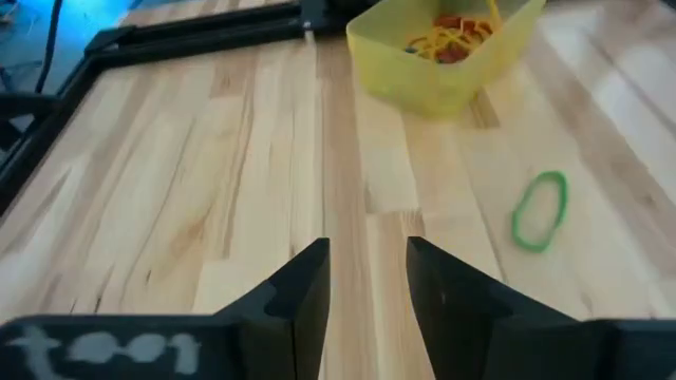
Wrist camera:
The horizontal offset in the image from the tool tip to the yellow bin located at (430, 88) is 2.7 inches right.
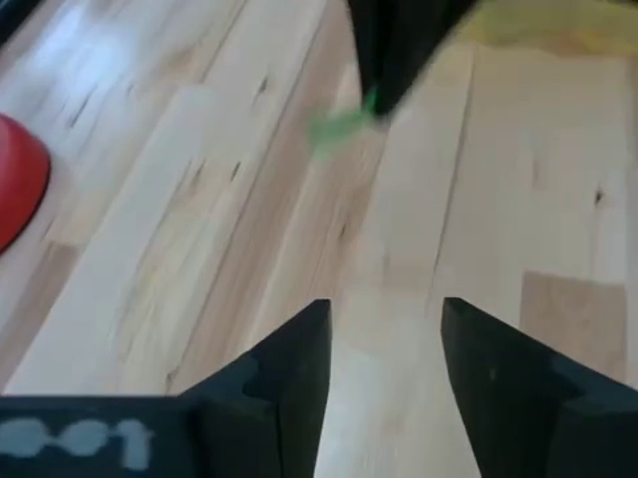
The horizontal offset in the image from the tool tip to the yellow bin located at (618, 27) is 6.1 inches right.
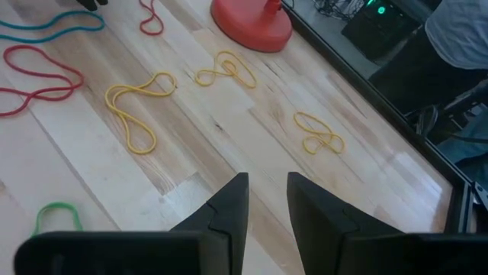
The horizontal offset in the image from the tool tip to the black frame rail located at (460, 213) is 12.8 inches right.
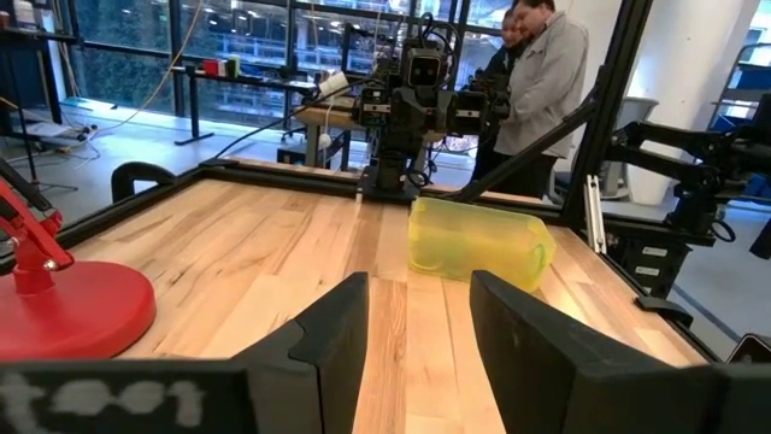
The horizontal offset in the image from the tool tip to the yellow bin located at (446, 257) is 2.5 inches right.
